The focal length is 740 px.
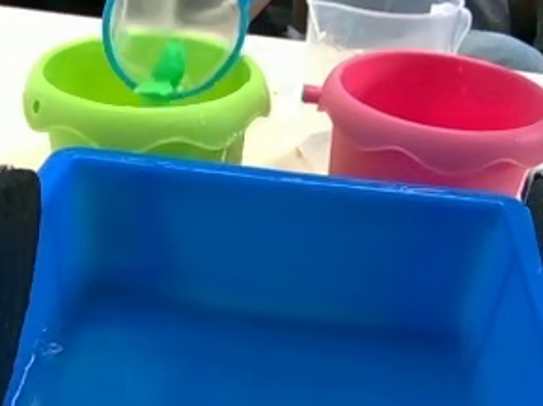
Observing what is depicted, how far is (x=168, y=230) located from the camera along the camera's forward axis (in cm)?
31.6

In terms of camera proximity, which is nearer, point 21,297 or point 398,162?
point 21,297

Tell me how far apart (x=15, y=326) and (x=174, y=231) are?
23.2cm

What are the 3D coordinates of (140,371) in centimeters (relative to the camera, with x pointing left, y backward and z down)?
(5.4, -29.3, 6.8)

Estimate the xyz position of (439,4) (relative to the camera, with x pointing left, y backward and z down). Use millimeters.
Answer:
(-95, -427, -114)

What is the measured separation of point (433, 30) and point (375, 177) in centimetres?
8.7

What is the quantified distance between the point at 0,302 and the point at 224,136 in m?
0.257

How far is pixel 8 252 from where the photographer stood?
0.266 ft

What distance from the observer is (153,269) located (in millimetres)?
324

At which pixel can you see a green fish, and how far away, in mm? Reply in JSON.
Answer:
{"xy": [167, 67], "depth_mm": 365}

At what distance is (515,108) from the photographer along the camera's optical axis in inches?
13.89

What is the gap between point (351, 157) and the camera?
0.364 metres

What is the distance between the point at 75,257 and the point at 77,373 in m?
0.054

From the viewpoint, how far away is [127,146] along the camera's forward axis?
0.318m

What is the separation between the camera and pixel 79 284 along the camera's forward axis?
0.322 meters

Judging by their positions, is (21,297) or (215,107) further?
(215,107)

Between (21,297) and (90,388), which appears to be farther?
(90,388)

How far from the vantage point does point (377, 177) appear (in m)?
0.354
